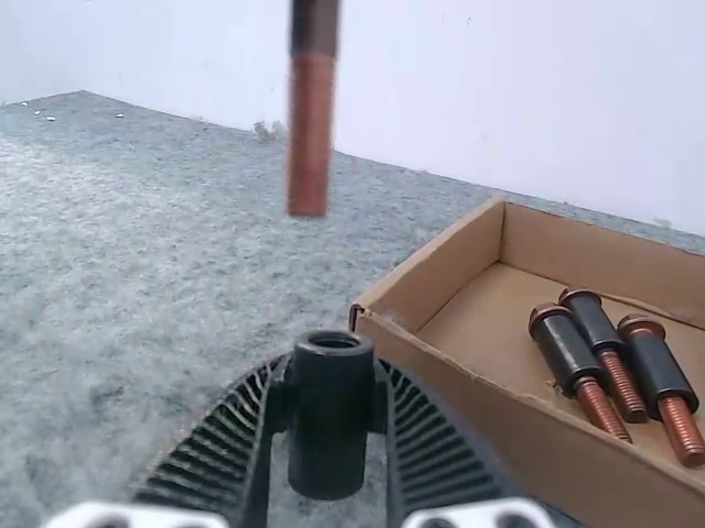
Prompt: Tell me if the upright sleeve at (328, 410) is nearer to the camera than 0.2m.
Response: Yes

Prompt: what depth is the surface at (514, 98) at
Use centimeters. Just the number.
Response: 39.6

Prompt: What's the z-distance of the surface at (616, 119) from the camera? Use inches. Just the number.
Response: 14.5

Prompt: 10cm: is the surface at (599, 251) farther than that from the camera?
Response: Yes

